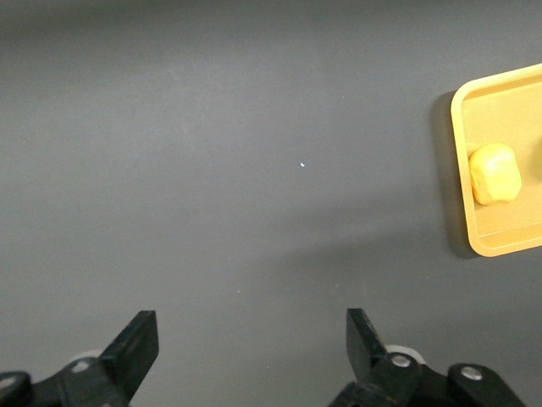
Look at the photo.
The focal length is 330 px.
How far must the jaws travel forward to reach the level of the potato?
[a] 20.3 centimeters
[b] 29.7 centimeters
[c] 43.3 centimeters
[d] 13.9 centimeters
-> [b]
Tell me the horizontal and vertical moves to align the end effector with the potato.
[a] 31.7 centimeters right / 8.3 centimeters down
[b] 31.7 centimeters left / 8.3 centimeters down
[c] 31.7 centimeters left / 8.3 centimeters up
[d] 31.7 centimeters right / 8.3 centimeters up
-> [d]
